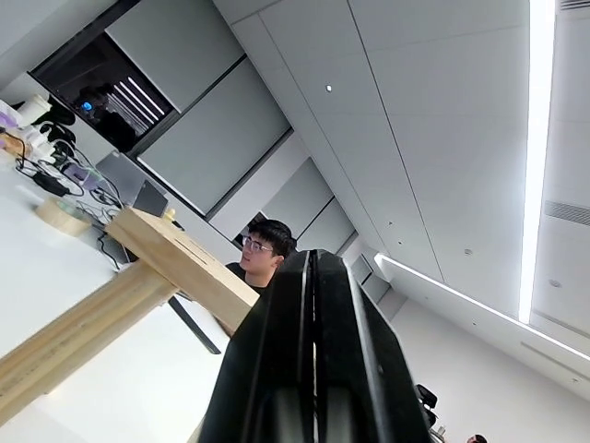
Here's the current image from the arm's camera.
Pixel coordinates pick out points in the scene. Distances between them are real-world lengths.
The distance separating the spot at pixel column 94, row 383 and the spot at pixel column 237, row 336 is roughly 44.9cm.
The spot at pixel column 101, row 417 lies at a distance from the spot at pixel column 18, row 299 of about 22.2cm.
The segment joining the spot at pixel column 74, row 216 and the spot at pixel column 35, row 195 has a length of 17.2cm.
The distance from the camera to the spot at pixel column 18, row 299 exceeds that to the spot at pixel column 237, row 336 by 34.0cm.
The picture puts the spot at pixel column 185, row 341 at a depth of 70.4cm.
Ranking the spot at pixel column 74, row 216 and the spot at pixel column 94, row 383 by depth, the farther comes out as the spot at pixel column 74, row 216.
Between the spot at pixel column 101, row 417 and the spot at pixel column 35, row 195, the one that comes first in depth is the spot at pixel column 101, row 417.
